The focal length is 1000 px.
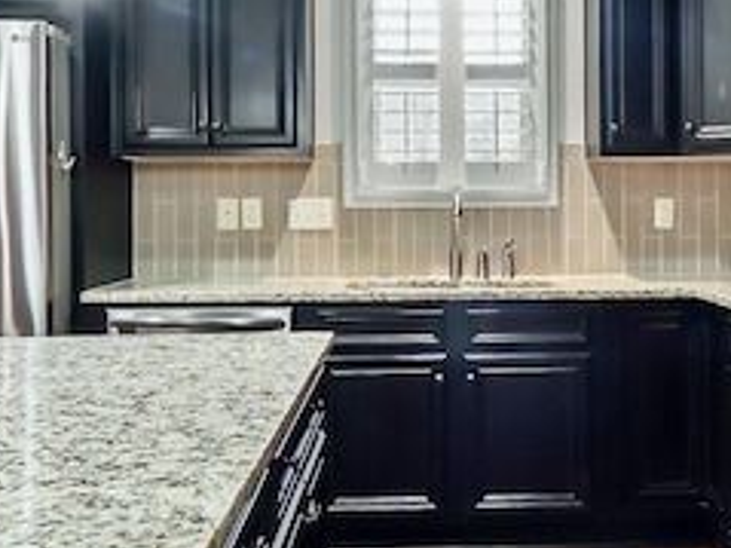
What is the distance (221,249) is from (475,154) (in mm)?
1098

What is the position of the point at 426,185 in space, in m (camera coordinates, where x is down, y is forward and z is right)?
(-0.37, 4.07, 0.26)

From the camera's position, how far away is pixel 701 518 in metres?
3.50

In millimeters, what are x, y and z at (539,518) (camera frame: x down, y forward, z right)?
(851, 3523, 622)

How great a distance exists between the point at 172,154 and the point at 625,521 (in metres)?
2.12

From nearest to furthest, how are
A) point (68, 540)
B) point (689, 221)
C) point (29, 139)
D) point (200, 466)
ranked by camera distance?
point (68, 540), point (200, 466), point (29, 139), point (689, 221)

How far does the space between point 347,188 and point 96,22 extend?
112cm

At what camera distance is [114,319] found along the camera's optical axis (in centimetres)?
355

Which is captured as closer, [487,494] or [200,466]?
[200,466]

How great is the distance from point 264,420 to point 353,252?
265 cm

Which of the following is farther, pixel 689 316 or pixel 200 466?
pixel 689 316

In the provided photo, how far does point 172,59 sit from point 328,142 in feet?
2.32

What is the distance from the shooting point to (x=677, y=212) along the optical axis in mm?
4033

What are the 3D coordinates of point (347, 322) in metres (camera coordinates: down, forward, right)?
(0.16, 3.50, -0.05)

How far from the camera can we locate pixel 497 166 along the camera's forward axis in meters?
4.04

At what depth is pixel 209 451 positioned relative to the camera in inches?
51.8

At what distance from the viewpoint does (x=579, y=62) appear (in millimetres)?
4020

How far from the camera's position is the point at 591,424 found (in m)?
3.48

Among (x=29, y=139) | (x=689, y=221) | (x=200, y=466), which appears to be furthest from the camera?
(x=689, y=221)

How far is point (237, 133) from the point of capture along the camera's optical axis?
381cm

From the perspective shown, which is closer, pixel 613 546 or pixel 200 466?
pixel 200 466

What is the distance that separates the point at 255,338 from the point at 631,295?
1600 millimetres

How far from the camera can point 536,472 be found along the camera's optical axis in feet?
11.5
